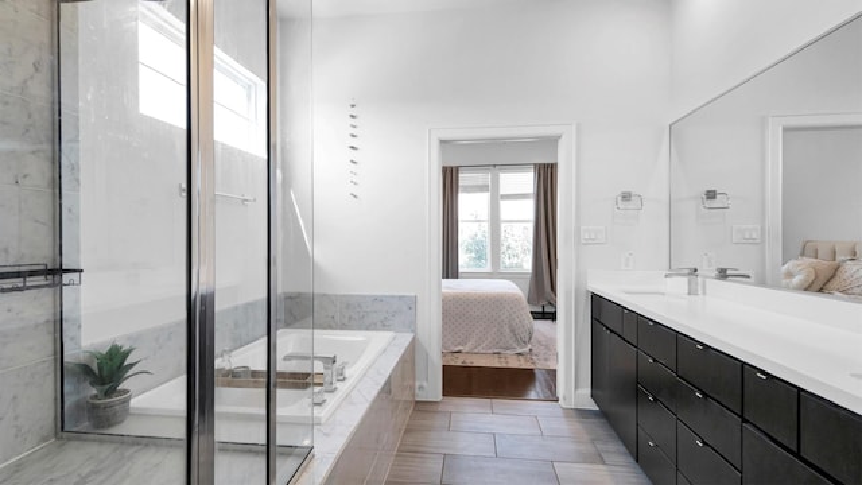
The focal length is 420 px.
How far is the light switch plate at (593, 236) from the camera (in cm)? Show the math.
Endpoints: (580, 235), (606, 235)
Physical size ≈ 18.9 cm
Apparent size = 606 - 580 = 26 px
Depth = focal length × physical size / apparent size = 420 × 18.9 / 26 = 305.3 cm
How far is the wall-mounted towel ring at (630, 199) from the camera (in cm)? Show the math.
Endpoints: (615, 201), (643, 201)
Physical size ≈ 19.9 cm
Apparent size = 643 - 615 = 28 px
Depth = focal length × physical size / apparent size = 420 × 19.9 / 28 = 298.5 cm
